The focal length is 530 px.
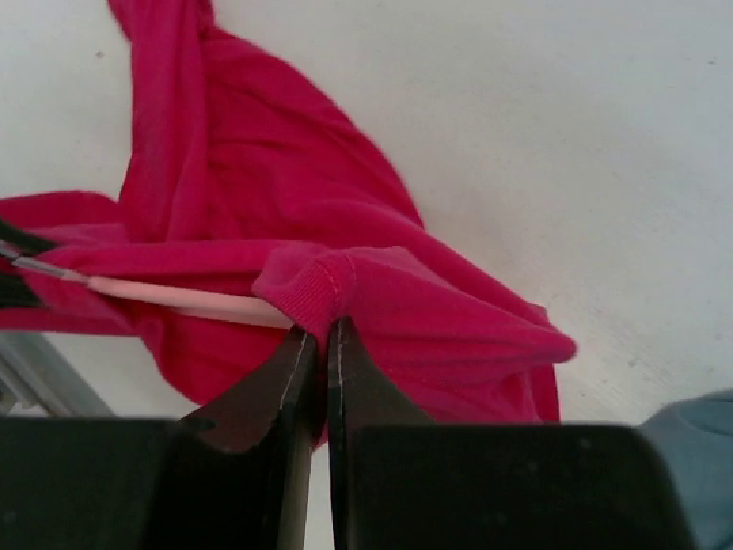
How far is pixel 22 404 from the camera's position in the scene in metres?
0.430

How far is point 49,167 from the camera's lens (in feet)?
1.483

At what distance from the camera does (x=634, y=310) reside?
366mm

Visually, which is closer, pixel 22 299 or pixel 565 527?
pixel 565 527

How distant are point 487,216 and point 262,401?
0.327 m

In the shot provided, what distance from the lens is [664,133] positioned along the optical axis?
1.227ft

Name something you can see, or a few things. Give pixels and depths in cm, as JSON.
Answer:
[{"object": "t-shirt", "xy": [323, 203], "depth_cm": 38.0}, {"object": "pink bar", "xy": [186, 299], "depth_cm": 18.0}]

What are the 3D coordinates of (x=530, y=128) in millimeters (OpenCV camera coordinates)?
(119, -107, 389)

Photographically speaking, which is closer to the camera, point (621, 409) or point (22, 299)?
point (22, 299)

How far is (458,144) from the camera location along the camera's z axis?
397mm

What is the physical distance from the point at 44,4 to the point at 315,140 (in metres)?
0.304

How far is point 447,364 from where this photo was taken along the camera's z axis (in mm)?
188

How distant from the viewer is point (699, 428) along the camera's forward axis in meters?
0.340

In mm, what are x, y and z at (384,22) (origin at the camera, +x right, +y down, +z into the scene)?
(14, -200, 416)

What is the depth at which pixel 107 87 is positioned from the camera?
45.0 cm

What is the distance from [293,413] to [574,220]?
34.1 cm

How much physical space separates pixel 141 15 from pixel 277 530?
0.466m

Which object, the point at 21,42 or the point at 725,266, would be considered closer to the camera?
the point at 725,266
